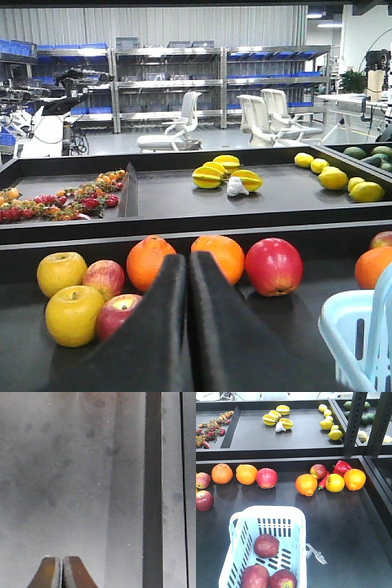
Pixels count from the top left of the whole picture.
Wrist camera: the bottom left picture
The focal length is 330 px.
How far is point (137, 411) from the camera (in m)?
0.49
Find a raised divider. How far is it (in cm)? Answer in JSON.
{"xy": [172, 482], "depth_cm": 36.1}
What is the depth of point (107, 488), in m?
0.43
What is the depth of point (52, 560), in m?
0.12
